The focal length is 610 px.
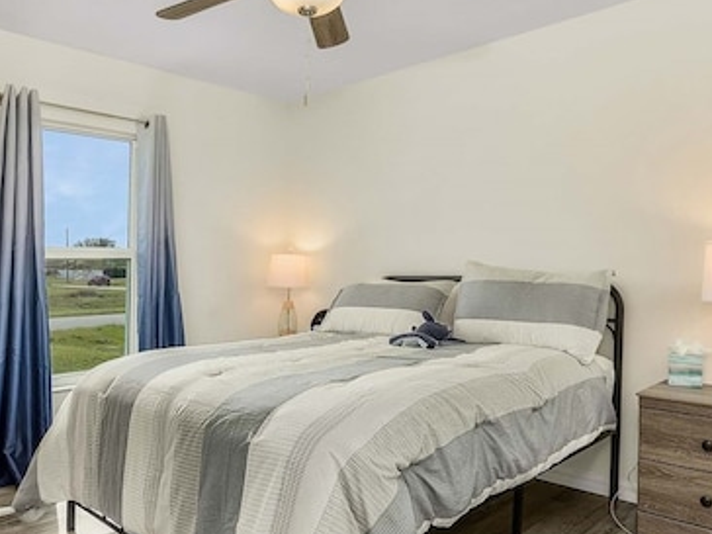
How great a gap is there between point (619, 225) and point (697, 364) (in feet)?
2.53

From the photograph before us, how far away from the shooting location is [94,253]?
368cm

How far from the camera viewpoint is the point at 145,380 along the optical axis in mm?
2161

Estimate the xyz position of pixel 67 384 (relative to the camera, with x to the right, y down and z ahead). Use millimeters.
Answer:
(-1775, 723, 3555)

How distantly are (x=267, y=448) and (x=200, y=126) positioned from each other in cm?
303

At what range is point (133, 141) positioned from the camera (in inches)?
150

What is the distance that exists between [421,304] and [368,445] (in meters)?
1.87

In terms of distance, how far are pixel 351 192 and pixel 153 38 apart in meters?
1.73

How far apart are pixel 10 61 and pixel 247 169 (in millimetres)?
1782

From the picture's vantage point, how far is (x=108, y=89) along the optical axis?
11.9ft

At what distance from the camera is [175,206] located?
13.2ft

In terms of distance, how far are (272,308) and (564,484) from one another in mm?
2327

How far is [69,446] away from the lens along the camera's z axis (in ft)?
7.74

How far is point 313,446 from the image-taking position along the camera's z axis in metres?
1.63

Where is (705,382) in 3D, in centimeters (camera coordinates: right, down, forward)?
(157, 52, 301)

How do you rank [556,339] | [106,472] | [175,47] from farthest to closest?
[175,47], [556,339], [106,472]

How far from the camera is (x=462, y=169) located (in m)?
3.85

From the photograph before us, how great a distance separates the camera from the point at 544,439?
2433 millimetres

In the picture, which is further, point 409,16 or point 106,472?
point 409,16

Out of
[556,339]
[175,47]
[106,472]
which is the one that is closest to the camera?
[106,472]

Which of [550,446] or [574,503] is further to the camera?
[574,503]

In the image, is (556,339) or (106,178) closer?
(556,339)

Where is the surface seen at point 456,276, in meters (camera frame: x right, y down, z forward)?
(0.60, 0.06, 3.86)
